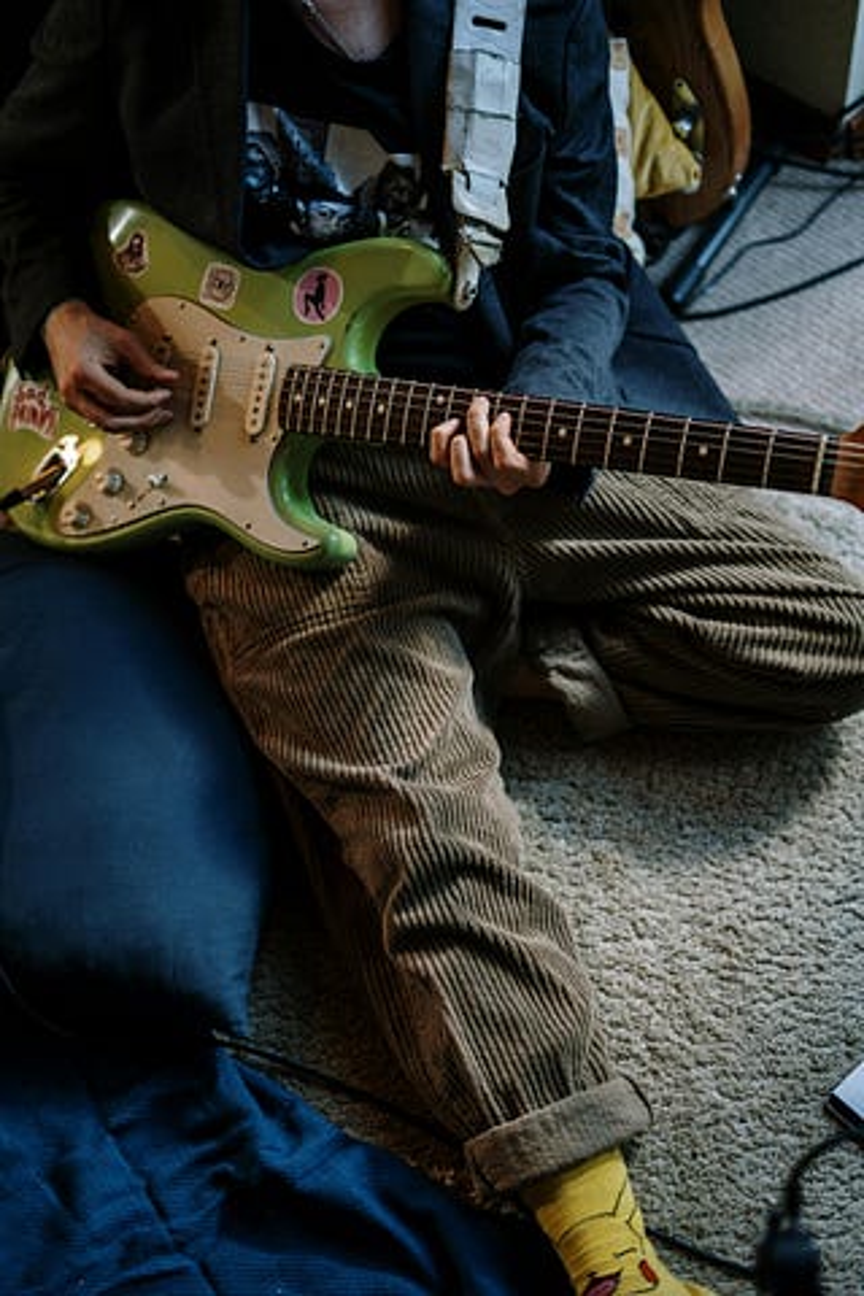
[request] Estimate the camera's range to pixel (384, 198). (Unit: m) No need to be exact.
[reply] 1.9
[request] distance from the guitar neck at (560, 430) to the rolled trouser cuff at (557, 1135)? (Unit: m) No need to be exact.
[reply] 0.5
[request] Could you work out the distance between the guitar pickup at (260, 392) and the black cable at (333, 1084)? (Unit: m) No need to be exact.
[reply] 0.6
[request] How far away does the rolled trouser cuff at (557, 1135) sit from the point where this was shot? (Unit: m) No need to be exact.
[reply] 1.6
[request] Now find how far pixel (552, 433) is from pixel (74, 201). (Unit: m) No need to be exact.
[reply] 0.5
